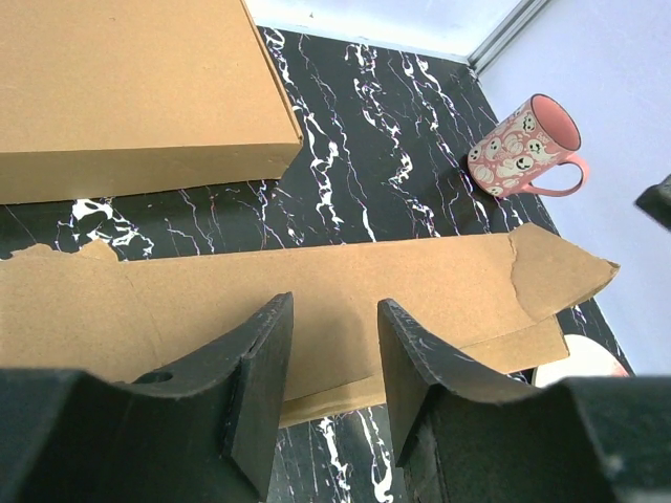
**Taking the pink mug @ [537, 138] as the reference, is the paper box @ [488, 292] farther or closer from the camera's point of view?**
closer

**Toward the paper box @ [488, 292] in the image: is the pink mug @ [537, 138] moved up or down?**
down

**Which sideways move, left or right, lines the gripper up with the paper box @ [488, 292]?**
right

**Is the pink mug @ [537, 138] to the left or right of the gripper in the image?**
right

